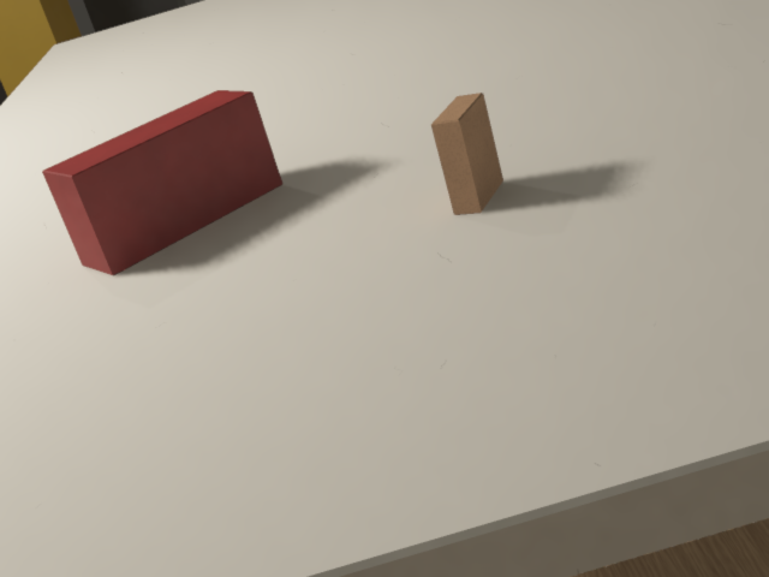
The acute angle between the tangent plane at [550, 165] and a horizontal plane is 0 deg.
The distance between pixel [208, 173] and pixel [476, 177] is 7.2 inches.
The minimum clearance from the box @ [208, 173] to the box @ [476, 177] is 5.9 inches.
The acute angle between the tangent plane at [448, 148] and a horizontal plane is 90 deg.
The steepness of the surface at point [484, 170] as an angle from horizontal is 90 deg.
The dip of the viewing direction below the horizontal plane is 25 deg.
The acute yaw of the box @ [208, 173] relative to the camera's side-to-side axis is 42 deg.
